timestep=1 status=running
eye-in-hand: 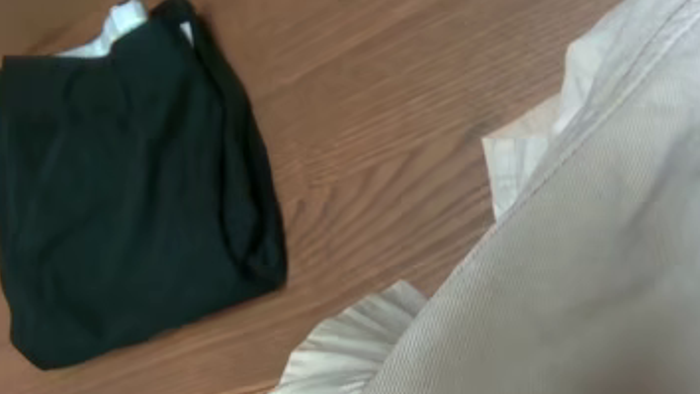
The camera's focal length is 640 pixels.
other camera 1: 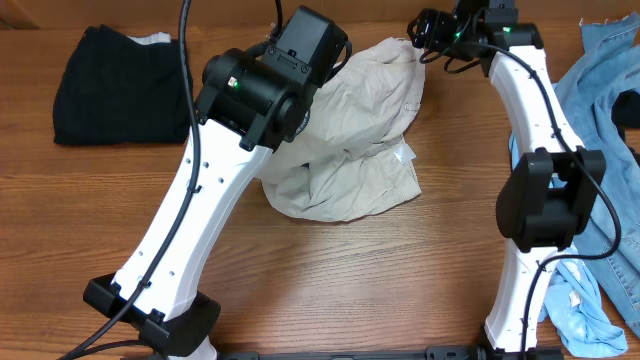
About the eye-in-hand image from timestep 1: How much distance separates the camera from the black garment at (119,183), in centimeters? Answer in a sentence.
The depth at the black garment at (119,183) is 52.1 cm.
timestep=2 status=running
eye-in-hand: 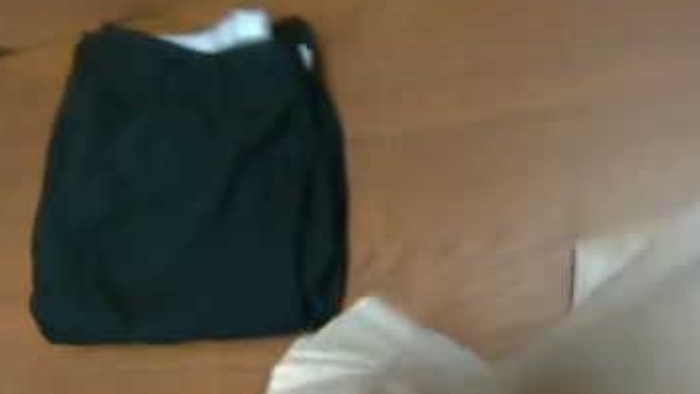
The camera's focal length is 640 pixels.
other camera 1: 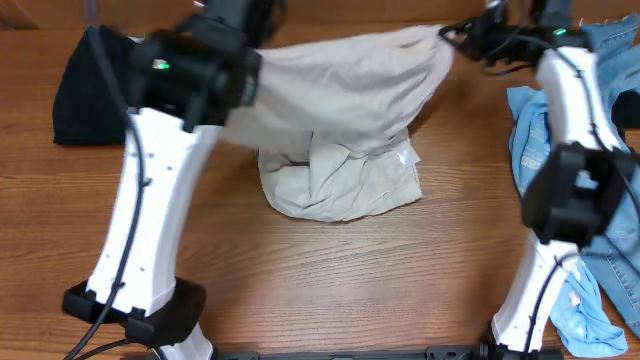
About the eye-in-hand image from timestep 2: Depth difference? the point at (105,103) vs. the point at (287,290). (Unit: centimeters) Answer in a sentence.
The camera's distance to the point at (105,103) is greater than its distance to the point at (287,290) by 9.6 cm.
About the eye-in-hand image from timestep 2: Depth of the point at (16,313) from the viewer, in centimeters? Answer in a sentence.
Relative to the camera, the point at (16,313) sits at a depth of 60.0 cm.
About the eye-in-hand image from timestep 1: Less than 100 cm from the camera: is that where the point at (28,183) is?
Yes.
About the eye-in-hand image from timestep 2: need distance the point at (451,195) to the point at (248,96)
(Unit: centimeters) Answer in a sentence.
Measured in 3D, the distance from the point at (451,195) to the point at (248,96) is 17.3 cm.
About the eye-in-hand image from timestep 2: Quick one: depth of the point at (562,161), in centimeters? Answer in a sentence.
Seen from the camera, the point at (562,161) lies at a depth of 45.4 cm.
